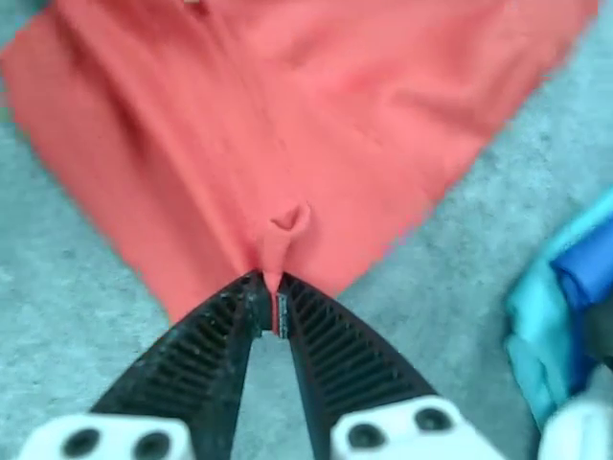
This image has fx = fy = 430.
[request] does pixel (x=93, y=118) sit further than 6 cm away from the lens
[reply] Yes.
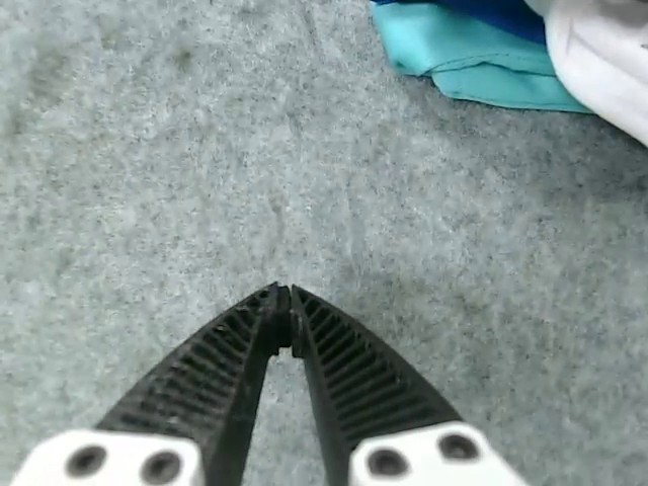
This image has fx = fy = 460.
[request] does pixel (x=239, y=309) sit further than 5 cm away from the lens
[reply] Yes.
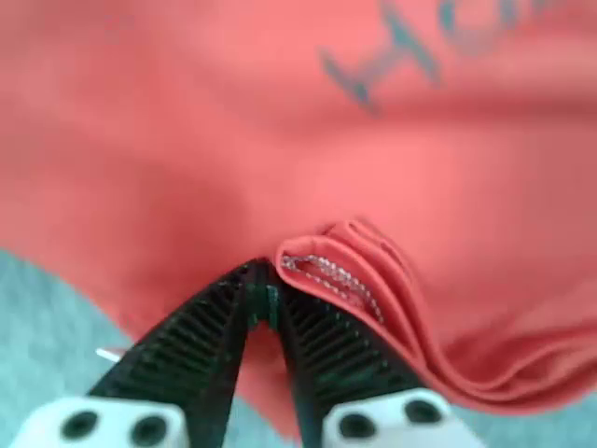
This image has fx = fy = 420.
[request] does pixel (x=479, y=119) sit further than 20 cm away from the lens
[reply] No.
